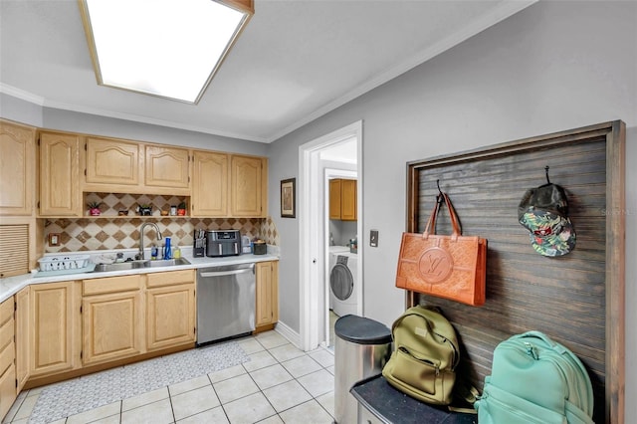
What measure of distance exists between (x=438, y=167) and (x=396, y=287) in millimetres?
763

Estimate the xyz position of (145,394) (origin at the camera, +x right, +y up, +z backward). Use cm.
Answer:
(-137, -145, -227)

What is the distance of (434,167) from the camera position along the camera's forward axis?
1698 mm

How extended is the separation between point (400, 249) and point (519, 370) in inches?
32.4

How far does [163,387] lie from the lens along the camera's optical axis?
2367 millimetres

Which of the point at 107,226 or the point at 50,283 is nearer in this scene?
the point at 50,283

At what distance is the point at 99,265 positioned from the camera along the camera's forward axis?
9.36 feet

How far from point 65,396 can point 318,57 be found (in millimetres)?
3175

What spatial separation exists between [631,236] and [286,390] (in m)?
2.36

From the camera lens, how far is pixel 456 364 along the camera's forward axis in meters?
1.41

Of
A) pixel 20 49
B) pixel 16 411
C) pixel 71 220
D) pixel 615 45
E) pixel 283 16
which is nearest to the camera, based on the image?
pixel 615 45

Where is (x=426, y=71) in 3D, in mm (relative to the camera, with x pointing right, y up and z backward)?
(664, 866, -1760)

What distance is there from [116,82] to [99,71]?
0.19 meters

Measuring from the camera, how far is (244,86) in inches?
87.8

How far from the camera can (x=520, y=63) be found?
52.1 inches

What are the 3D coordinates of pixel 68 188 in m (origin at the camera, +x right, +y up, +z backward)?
(-2.35, 0.22, -2.68)

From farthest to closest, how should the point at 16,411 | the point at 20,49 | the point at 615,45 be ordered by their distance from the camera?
the point at 16,411 > the point at 20,49 > the point at 615,45

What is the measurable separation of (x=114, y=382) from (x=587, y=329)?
3237mm

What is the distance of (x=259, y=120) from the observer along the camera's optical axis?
3053mm

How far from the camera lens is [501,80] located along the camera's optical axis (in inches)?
54.9

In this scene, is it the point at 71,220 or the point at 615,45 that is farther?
the point at 71,220

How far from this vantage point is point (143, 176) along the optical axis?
119 inches
